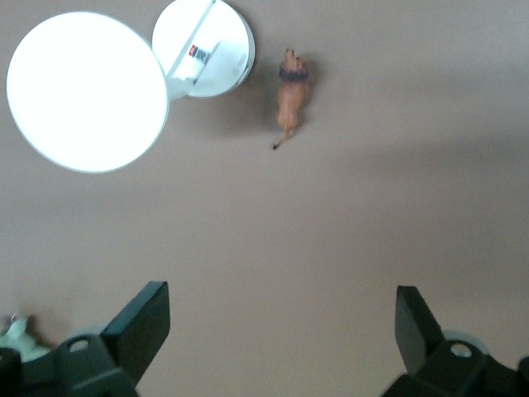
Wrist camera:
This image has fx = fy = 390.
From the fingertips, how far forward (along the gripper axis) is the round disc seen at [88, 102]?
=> Approximately 0.132 meters
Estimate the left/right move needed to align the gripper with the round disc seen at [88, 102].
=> Left by 0.154 meters
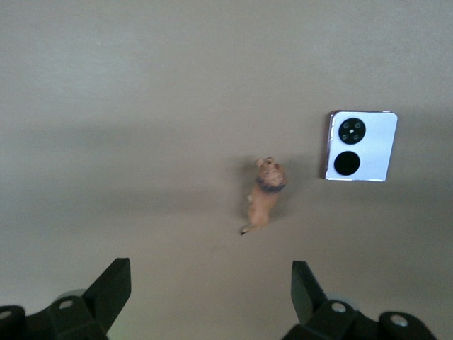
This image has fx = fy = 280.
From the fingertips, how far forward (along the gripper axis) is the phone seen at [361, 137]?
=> Approximately 0.168 meters
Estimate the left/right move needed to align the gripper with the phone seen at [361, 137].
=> Right by 0.167 meters
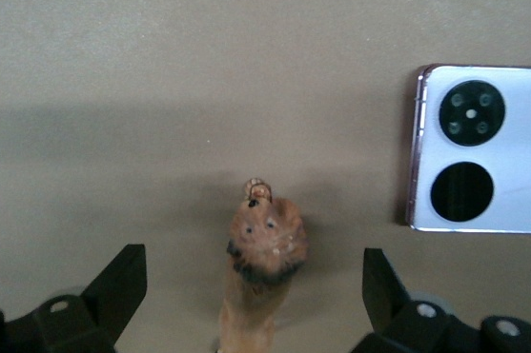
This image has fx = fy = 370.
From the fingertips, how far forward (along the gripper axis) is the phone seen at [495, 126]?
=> Approximately 0.019 meters
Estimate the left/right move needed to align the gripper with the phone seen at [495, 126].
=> Right by 0.115 meters
